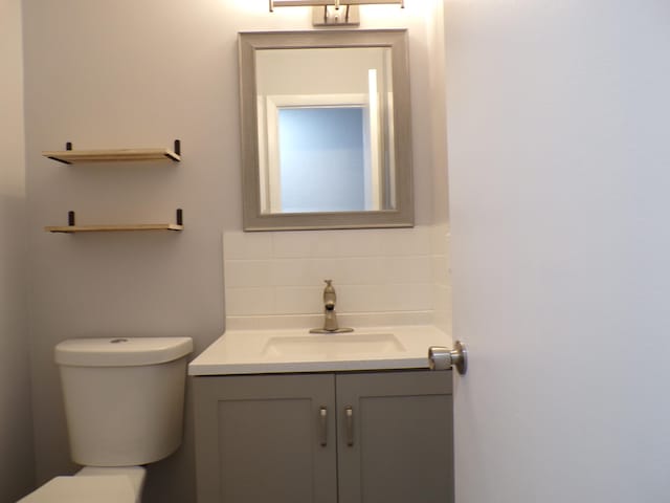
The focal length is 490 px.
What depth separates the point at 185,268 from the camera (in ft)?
6.00

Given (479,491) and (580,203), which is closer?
(580,203)

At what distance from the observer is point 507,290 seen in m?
0.60

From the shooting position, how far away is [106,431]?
160 cm

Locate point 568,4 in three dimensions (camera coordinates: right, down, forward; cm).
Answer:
(21, -22, 44)

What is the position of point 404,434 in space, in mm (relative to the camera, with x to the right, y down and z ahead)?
(195, 513, 1383)

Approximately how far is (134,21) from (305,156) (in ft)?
2.62

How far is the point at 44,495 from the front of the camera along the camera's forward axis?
52.9 inches

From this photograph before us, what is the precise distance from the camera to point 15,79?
175 cm

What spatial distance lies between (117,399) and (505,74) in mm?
1519

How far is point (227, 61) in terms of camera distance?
1.83 metres

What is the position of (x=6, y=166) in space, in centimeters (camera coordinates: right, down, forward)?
(-113, -29, 170)

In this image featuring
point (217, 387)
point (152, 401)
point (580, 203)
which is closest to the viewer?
point (580, 203)

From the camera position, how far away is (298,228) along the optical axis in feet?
5.98

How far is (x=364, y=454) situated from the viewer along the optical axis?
138 cm

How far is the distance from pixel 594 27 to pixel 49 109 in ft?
6.31

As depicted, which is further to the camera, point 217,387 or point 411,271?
point 411,271

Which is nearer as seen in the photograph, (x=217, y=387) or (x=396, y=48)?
(x=217, y=387)

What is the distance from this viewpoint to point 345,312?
1.84 meters

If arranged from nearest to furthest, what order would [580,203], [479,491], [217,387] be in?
[580,203]
[479,491]
[217,387]

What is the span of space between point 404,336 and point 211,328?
71cm

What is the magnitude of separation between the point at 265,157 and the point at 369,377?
90 cm

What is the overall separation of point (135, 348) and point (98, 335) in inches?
11.6
